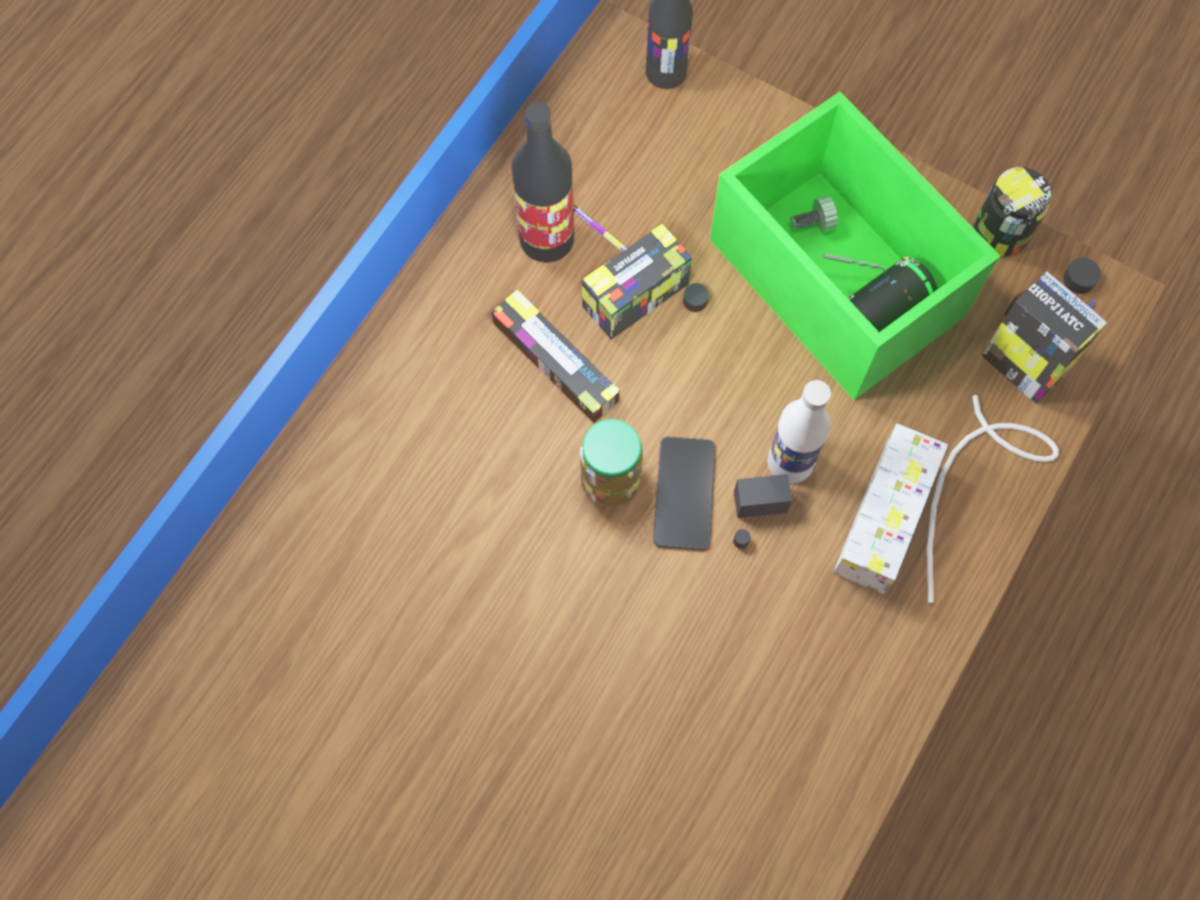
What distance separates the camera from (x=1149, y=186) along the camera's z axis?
107.16 inches

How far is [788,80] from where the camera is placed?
2805mm

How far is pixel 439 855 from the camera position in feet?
5.347

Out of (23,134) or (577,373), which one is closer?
(577,373)

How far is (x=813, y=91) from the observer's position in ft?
9.174

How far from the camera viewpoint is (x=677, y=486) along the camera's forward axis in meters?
1.779

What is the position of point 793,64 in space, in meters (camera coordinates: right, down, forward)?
(0.392, -0.781, 2.818)

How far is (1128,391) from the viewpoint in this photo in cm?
257.2

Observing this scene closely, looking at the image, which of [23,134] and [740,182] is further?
[23,134]

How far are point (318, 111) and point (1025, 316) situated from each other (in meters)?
1.609

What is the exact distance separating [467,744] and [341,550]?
29.4 centimetres

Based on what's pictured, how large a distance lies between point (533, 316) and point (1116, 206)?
1434 millimetres

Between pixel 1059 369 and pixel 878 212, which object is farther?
pixel 878 212

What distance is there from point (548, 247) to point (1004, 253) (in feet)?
2.029

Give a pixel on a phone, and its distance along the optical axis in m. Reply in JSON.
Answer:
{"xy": [684, 493], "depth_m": 1.775}

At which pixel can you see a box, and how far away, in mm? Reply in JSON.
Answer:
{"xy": [890, 509], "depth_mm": 1702}

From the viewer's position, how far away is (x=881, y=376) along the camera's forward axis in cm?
182.3

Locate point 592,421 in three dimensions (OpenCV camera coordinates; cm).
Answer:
(-1.0, -3.7, 181.4)

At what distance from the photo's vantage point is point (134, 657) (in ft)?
5.610
